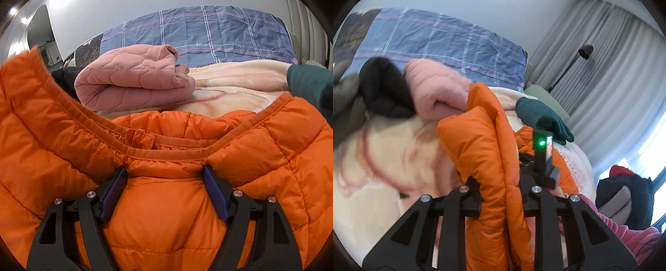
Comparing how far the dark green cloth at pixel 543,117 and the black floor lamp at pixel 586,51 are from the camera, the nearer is the dark green cloth.
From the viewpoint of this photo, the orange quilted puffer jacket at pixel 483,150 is 89mm away.
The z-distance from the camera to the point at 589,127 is 1015mm.
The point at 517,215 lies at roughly 68mm from the camera.
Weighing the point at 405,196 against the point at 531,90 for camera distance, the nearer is the point at 405,196.
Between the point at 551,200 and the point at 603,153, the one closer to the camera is the point at 551,200.
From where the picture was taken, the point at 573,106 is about 1101mm away.
